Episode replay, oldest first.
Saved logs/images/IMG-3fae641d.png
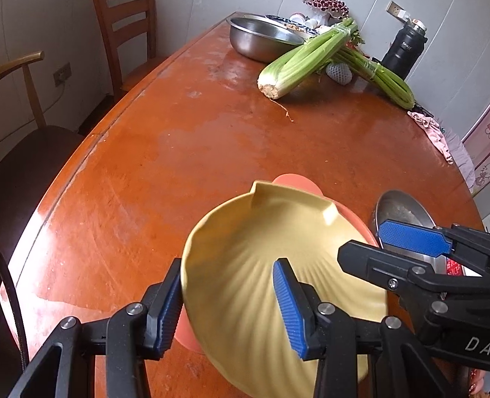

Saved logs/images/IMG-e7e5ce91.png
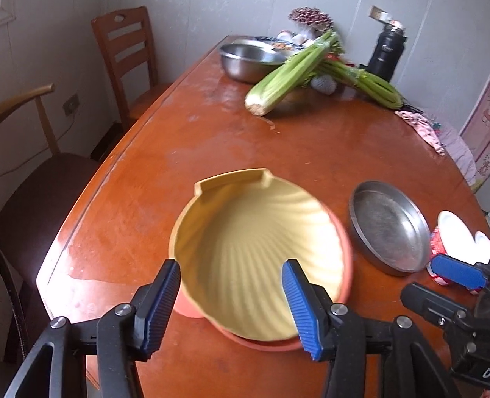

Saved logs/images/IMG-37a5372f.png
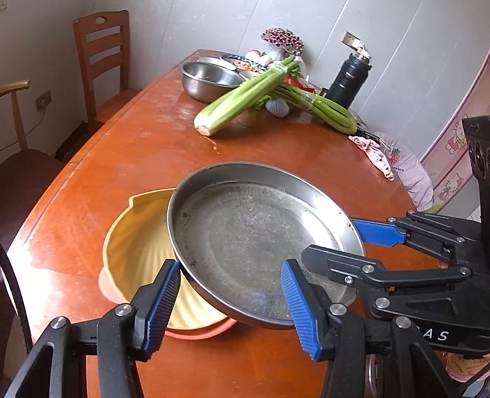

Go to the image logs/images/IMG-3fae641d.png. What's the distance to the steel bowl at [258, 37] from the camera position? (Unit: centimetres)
33.6
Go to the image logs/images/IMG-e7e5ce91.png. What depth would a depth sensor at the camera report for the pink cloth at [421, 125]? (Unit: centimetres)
53.0
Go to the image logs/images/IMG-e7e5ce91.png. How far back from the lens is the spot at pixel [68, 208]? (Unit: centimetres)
49.7
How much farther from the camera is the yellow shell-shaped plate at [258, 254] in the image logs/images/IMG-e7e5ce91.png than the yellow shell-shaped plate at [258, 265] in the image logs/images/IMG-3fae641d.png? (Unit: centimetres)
5.6
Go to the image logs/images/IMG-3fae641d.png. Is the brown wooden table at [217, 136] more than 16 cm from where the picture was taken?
Yes.
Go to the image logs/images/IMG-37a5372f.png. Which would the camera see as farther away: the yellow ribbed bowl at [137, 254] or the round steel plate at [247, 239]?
yellow ribbed bowl
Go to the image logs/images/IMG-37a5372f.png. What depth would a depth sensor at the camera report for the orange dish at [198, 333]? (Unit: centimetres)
17.0
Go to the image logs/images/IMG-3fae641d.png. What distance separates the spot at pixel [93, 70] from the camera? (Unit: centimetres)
87.0
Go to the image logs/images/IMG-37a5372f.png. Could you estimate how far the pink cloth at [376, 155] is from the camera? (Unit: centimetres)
65.9
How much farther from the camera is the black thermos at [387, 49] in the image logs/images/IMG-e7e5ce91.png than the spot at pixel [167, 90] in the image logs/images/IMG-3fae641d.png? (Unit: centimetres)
27.0
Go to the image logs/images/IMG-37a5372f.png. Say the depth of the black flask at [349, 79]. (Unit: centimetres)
68.2
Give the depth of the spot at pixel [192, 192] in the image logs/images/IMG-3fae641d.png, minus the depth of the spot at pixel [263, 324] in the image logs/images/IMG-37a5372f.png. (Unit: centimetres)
8.5
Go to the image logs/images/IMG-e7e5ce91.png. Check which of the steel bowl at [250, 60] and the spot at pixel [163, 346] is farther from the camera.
steel bowl at [250, 60]
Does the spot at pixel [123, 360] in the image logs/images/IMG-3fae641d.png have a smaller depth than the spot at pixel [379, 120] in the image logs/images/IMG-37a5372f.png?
Yes.
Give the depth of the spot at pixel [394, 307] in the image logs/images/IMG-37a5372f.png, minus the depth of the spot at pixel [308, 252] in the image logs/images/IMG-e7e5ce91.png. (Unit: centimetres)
-12.3
